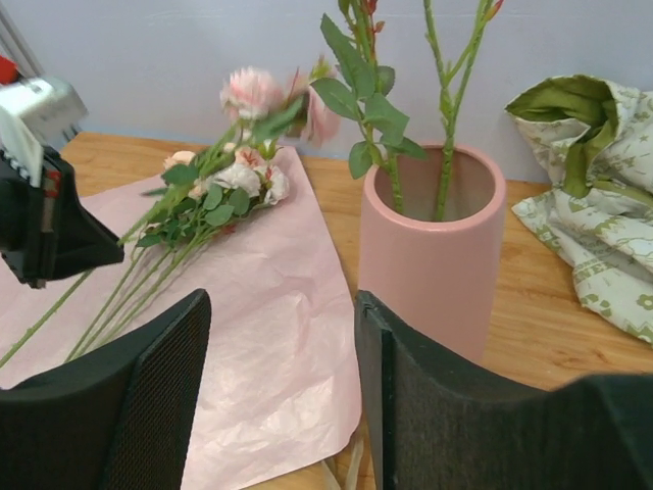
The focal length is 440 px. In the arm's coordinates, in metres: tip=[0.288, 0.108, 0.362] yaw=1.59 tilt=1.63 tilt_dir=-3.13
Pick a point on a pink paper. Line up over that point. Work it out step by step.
Pink paper: at (278, 410)
Going straight down, the gripper lands: below the picture
Offset right in the picture ≈ -0.066 m
Offset up in the picture ≈ 0.105 m
Picture right, in the arm's axes = (cos(yaw), sin(yaw)) = (cos(1.59), sin(1.59)) = (-0.019, 1.000)
Picture up, in the arm's axes = (-sin(yaw), cos(yaw)) = (-1.000, -0.019)
Move = offset right × picture right + offset up × picture up = -0.066 × (-0.019, 1.000) + 0.105 × (-1.000, -0.019) = (-0.104, -0.068) m
Goal = tip + move = (0.288, 0.108) + (-0.104, -0.068) = (0.184, 0.040) m
Length of the move = √((-0.104)² + (-0.068)²) = 0.124 m
Lined up before moving (within 0.02 m)? 0.124 ≥ 0.02, so no
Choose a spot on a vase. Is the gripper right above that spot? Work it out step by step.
Vase: at (429, 260)
Going straight down, the gripper lands: below the picture
Offset right in the picture ≈ 0.073 m
Offset up in the picture ≈ 0.090 m
Picture right, in the arm's axes = (cos(yaw), sin(yaw)) = (cos(1.59), sin(1.59)) = (-0.019, 1.000)
Picture up, in the arm's axes = (-sin(yaw), cos(yaw)) = (-1.000, -0.019)
Move = offset right × picture right + offset up × picture up = 0.073 × (-0.019, 1.000) + 0.090 × (-1.000, -0.019) = (-0.091, 0.071) m
Goal = tip + move = (0.288, 0.108) + (-0.091, 0.071) = (0.197, 0.179) m
Length of the move = √((-0.091)² + 0.071²) = 0.115 m
Lined up (within 0.02 m)? 0.115 ≥ 0.02, so no
